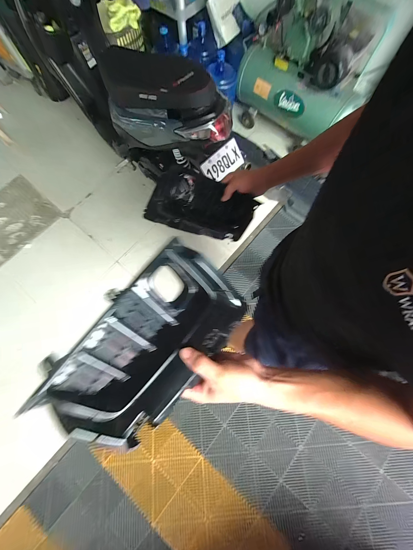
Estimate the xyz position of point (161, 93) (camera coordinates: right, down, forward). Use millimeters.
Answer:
(-172, -691, 781)

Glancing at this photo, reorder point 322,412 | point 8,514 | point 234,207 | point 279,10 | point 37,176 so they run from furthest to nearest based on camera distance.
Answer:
1. point 37,176
2. point 279,10
3. point 8,514
4. point 234,207
5. point 322,412

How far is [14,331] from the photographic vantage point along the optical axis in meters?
1.400

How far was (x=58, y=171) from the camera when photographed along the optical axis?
68.05 inches

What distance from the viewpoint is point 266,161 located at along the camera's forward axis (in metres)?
1.540

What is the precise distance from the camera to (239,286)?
142.0 cm

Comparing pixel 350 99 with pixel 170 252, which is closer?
pixel 170 252

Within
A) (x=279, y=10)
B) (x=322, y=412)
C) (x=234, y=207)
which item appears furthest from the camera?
(x=279, y=10)

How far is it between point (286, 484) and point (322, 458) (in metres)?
0.242

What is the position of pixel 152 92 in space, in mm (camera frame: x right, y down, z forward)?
(-210, -710, 797)

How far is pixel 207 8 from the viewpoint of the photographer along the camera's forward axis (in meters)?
1.354

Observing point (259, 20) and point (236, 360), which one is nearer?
point (236, 360)

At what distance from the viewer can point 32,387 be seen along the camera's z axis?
1.310 meters

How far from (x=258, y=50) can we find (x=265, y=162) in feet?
2.367

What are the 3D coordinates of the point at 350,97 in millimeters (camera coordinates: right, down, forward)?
(931, -1147, 1323)

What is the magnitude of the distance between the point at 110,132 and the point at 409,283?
1.952 metres

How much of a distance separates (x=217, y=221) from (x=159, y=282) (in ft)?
0.867

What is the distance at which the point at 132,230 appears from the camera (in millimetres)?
1543

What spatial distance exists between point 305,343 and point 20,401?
1.677m

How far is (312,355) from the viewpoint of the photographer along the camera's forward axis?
1.558ft

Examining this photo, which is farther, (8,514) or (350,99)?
(350,99)

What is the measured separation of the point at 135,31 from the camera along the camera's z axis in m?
1.601

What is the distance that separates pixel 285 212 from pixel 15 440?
2.226 meters
